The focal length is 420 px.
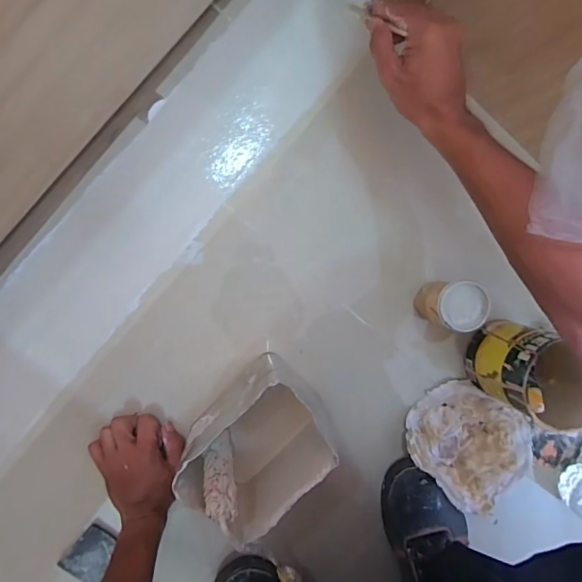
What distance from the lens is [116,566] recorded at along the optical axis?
45.4 centimetres

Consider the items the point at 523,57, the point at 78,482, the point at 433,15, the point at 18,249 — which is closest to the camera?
the point at 433,15

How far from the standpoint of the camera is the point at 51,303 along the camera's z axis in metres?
0.54

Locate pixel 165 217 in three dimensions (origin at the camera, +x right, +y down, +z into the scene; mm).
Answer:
(-169, -99, 565)

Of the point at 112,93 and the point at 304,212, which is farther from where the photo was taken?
the point at 304,212

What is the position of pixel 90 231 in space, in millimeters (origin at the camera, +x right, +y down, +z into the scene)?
(-254, -76, 531)

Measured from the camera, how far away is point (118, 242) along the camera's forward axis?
1.812 ft

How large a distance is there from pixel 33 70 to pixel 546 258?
44.4 cm

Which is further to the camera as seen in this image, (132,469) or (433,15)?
(132,469)

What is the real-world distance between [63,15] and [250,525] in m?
0.50

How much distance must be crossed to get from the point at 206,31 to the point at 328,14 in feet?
0.50

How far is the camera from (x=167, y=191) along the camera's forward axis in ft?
1.81

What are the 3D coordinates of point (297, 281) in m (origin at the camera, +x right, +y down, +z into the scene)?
(0.009, -0.013, 0.548)

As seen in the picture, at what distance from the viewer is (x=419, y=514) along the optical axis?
53.1cm

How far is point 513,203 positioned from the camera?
35.9cm

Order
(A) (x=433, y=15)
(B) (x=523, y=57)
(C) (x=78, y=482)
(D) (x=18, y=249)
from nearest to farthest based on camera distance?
(A) (x=433, y=15) → (B) (x=523, y=57) → (D) (x=18, y=249) → (C) (x=78, y=482)

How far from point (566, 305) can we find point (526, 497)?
47.3cm

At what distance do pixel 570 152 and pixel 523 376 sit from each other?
0.770ft

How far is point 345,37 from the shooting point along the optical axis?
53.2 centimetres

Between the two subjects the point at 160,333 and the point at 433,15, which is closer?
the point at 433,15

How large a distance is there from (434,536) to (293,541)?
0.19 meters

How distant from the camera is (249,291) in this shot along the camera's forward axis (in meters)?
0.54

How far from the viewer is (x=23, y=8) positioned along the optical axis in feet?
0.94
